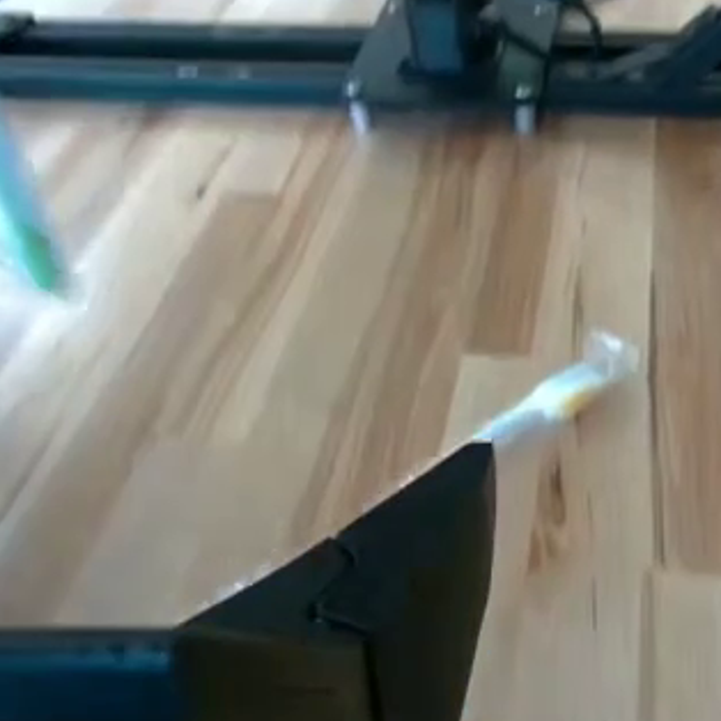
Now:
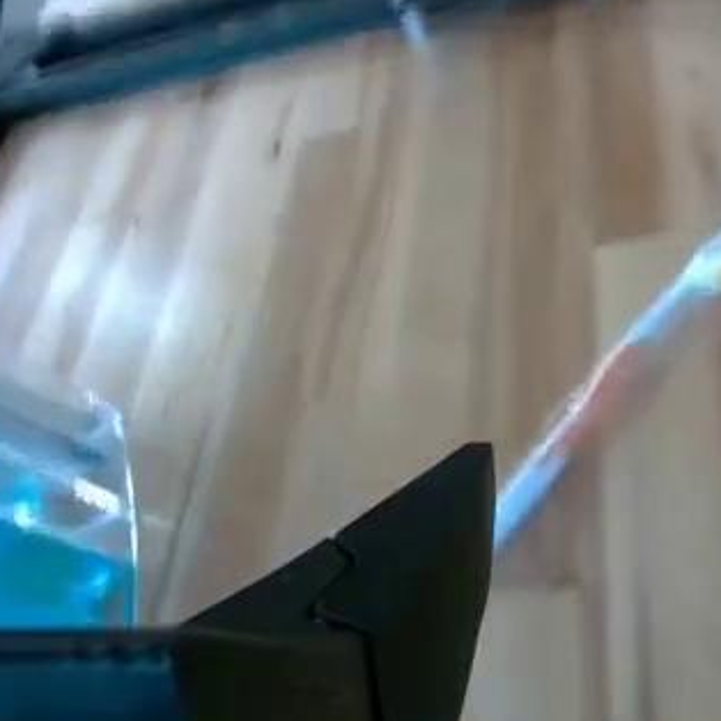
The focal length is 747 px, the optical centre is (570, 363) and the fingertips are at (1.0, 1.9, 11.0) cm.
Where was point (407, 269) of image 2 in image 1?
[290, 334]
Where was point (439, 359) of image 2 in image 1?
[299, 422]
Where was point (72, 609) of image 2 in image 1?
out of view
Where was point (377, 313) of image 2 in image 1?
[251, 368]
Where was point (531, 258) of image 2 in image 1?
[406, 350]
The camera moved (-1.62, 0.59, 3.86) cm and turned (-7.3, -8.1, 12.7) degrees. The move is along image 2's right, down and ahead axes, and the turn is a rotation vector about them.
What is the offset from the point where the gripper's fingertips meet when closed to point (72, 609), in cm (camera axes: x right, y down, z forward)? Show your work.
In image 1: out of view, so can't triangulate
Depth ≈ 26.7 cm
Right of the camera ≈ -18.1 cm
Down from the camera ≈ 8.9 cm
Offset = (right, down, depth) - fingertips = (-18.1, 8.9, 26.7) - (1.0, 1.9, 11.0) = (-19.1, 7.0, 15.7) cm
Between the fingers? no
